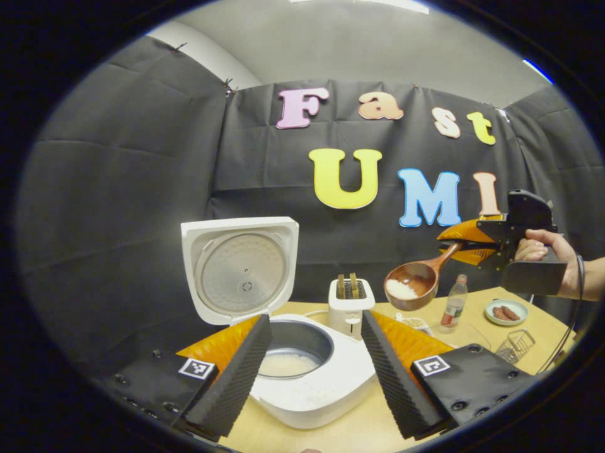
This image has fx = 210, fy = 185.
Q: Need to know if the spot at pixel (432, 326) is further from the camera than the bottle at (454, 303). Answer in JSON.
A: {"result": true}
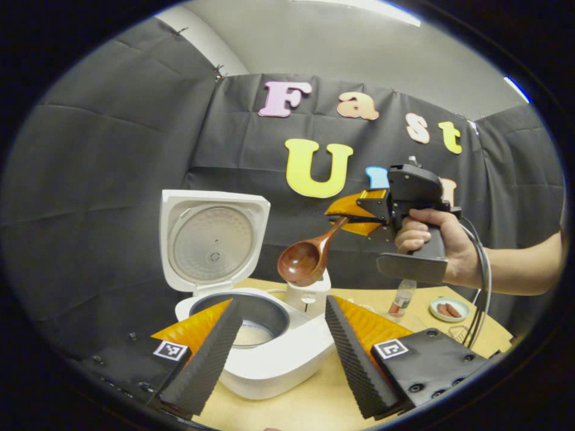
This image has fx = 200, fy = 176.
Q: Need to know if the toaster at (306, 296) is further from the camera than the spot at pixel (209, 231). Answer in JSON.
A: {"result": true}
